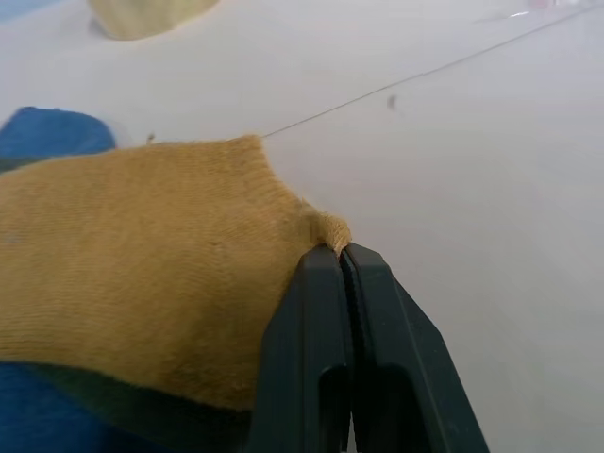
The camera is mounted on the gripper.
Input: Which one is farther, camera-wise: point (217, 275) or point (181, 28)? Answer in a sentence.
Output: As for point (217, 275) and point (181, 28), the farther away is point (181, 28).
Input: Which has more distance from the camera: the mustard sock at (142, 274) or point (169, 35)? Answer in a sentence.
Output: As for point (169, 35) and the mustard sock at (142, 274), the farther away is point (169, 35).
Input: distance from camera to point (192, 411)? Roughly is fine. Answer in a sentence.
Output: The depth of point (192, 411) is 0.08 metres.
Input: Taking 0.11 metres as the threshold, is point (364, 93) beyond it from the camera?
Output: Yes
